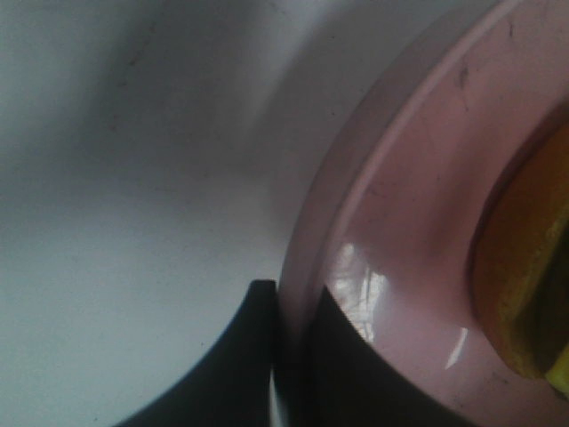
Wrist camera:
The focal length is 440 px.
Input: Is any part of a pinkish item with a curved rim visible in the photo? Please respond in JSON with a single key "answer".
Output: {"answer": "yes"}
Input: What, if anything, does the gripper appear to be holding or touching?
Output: The dark gripper fingers appear to be at the rim of a pinkish, curved dish-like item.
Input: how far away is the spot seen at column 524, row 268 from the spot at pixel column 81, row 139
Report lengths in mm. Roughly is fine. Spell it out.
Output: one hundred forty-two millimetres
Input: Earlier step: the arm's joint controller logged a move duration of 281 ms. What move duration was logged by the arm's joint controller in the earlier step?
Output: 281 ms
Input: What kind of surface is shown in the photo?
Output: A plain, pale grey surface
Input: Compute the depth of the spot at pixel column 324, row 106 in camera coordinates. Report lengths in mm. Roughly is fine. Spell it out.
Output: one hundred eighty-nine millimetres
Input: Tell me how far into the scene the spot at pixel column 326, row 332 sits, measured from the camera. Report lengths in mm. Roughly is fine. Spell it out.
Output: eighty-eight millimetres
